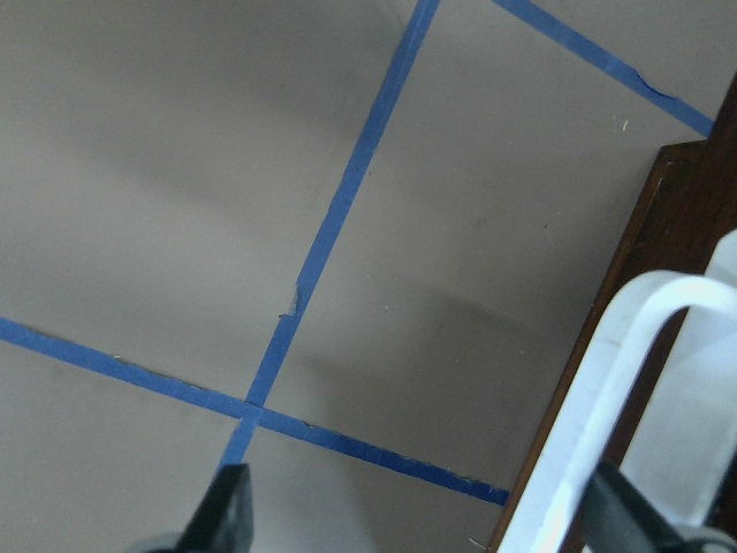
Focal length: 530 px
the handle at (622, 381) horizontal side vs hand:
right
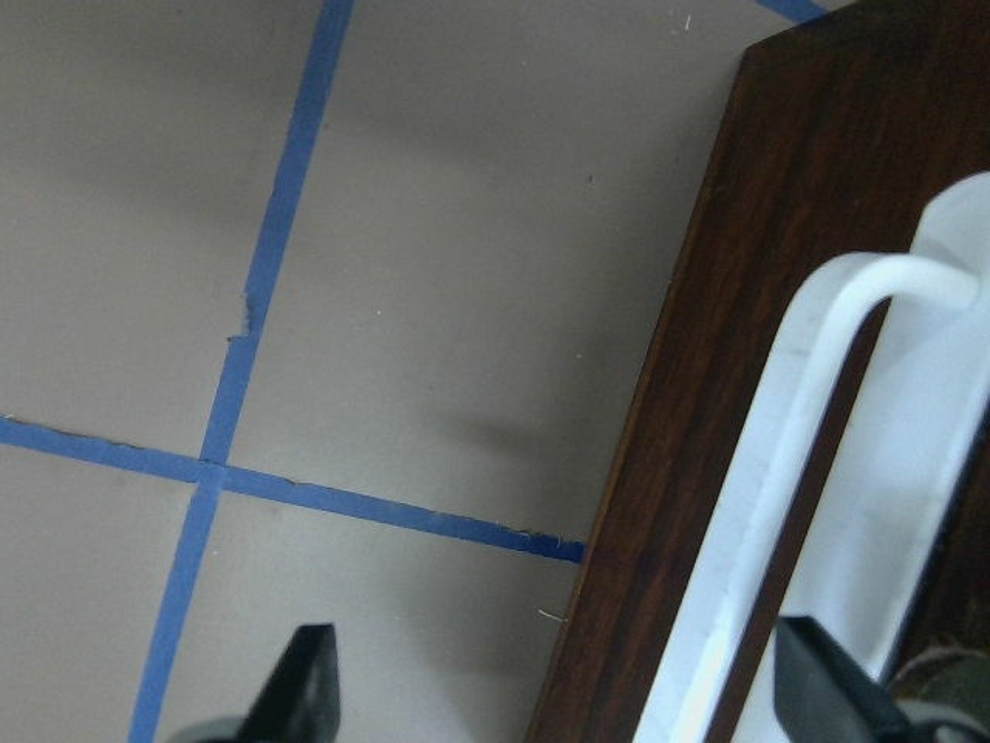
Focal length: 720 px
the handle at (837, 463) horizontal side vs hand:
right
